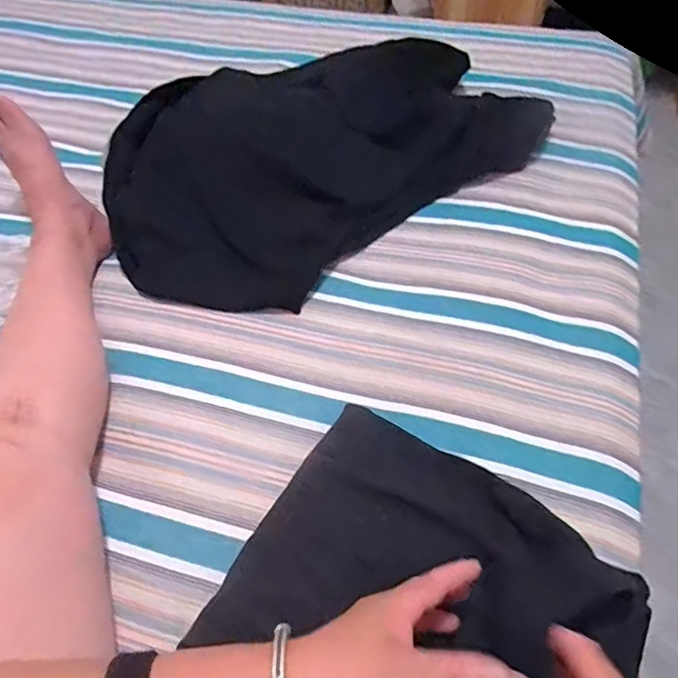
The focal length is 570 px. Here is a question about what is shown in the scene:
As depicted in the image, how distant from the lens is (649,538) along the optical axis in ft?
4.052

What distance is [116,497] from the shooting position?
55.5cm

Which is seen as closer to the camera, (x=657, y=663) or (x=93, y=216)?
(x=93, y=216)

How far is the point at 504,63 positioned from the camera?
1020 mm

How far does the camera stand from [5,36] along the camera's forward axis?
47.69 inches

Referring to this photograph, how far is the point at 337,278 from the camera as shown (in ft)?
2.296

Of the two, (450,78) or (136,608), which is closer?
(136,608)

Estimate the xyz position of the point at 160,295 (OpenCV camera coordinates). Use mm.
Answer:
(-218, -52, 694)

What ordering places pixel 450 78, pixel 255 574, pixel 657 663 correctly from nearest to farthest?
1. pixel 255 574
2. pixel 450 78
3. pixel 657 663

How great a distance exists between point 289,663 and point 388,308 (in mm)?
449

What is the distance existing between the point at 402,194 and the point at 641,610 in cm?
55.2

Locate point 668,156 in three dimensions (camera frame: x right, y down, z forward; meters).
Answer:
(1.137, -0.630, 1.966)

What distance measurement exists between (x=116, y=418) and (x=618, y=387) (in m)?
0.542

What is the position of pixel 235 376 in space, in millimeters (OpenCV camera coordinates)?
(-118, 43, 645)

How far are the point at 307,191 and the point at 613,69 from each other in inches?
27.77

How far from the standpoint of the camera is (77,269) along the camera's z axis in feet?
2.289

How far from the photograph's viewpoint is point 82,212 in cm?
72.3

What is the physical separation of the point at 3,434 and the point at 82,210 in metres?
0.339

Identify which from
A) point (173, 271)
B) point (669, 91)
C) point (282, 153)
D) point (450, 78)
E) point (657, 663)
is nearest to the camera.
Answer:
point (173, 271)

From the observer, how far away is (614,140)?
904 mm

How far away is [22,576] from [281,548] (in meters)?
0.201

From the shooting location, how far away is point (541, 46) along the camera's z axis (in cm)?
112.2

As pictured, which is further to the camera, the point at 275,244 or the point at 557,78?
the point at 557,78
